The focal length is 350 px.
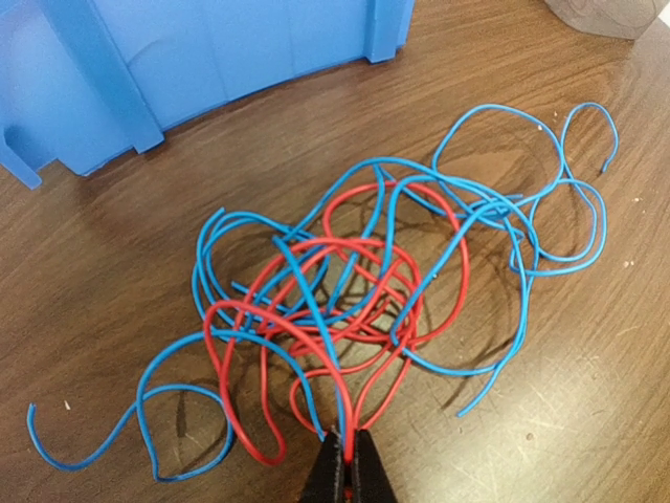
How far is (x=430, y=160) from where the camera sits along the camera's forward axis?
16.0 centimetres

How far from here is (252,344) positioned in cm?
12.9

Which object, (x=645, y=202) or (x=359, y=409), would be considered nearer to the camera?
(x=359, y=409)

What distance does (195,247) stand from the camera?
0.465 feet

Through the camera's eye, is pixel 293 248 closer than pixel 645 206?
Yes

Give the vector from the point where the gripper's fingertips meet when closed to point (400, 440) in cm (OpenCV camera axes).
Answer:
(2.0, 1.3, 2.5)

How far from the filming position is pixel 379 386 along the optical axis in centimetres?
12.5

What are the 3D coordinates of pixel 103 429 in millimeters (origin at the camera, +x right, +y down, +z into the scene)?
(-102, 70, 113)

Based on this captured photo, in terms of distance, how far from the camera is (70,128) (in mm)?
122

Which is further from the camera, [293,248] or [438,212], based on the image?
[438,212]

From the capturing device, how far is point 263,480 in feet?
0.365

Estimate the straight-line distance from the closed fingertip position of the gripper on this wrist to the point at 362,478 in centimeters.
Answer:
2.7

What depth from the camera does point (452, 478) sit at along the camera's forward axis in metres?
0.112

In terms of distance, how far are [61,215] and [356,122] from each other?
0.166 meters

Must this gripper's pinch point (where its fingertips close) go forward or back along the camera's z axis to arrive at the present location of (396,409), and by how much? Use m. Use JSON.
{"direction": "forward", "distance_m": 0.029}

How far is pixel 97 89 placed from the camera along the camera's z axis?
0.110 m

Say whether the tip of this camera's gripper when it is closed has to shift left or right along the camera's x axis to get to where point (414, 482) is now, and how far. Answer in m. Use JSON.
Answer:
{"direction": "right", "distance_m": 0.025}

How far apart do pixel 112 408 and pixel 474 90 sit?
24.4 cm

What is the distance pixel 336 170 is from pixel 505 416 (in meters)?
0.128

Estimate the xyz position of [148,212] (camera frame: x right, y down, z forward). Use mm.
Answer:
(-92, -24, 147)

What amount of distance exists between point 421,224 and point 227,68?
119 millimetres

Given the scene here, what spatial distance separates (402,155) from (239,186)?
7.7 centimetres

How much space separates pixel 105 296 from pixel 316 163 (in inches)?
4.52

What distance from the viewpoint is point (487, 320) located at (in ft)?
0.440

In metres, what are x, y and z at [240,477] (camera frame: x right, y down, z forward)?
(-0.039, 0.080, 0.111)
